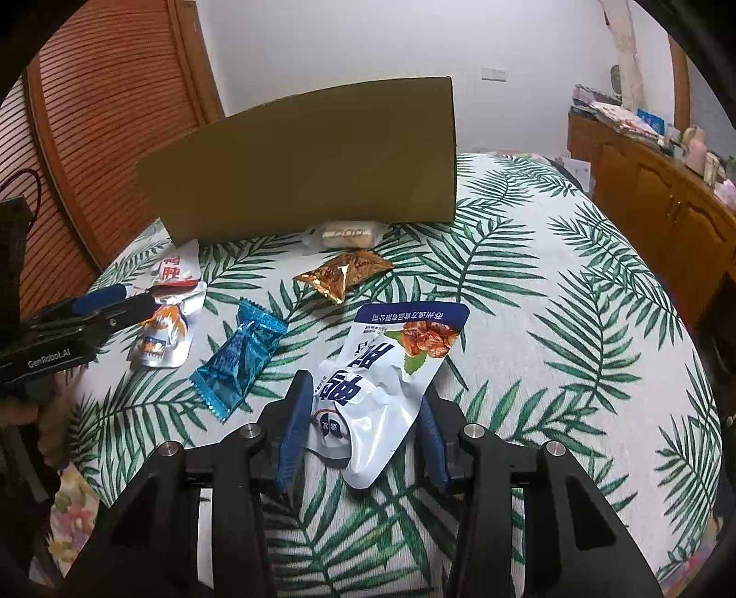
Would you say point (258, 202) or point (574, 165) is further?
point (574, 165)

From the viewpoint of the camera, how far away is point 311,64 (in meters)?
1.389

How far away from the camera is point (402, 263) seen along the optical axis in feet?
0.648

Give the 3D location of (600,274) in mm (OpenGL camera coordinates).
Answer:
(184, 24, -158)

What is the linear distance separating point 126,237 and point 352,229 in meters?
0.855

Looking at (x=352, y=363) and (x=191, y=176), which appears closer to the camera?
(x=352, y=363)

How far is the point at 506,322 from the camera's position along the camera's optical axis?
0.146 meters

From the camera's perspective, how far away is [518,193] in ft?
0.849

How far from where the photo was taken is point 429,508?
0.088m

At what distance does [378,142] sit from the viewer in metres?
0.183

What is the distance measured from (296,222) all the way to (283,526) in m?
0.232

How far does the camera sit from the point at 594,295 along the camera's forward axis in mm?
146

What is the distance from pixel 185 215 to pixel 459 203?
28.2cm

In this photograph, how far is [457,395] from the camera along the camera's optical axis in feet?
0.401

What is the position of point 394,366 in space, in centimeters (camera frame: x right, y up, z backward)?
(1.4, -2.5, -11.1)

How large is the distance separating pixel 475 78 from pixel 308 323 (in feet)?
6.793

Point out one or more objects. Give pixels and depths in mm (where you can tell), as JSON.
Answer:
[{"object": "blue wrapper", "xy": [239, 354], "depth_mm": 141}, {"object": "wooden cabinet", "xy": [658, 203]}, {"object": "pale packet", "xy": [345, 235], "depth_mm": 213}, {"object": "bronze packet", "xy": [345, 272], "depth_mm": 170}]

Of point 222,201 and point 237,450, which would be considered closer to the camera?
point 237,450
